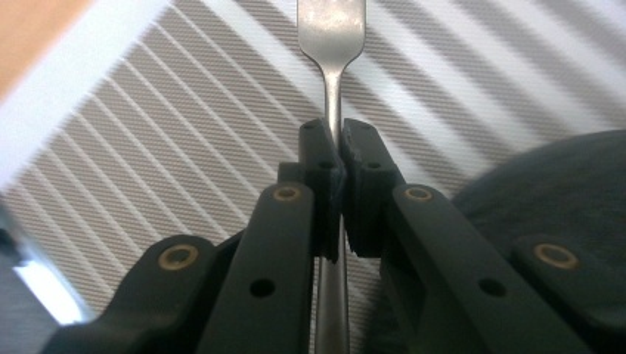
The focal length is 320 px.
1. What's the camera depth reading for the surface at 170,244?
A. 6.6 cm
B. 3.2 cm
A. 6.6 cm
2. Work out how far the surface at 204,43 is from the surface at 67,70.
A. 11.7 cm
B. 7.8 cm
B. 7.8 cm
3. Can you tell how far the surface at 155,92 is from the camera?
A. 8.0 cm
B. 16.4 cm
B. 16.4 cm
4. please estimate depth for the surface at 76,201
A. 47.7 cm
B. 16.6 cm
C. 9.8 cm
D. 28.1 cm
B. 16.6 cm
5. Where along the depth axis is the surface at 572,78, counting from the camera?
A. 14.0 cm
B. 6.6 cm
A. 14.0 cm
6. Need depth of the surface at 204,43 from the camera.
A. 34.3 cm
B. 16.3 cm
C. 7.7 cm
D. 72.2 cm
B. 16.3 cm
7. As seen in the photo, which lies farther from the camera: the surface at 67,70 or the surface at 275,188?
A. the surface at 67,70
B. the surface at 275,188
A. the surface at 67,70
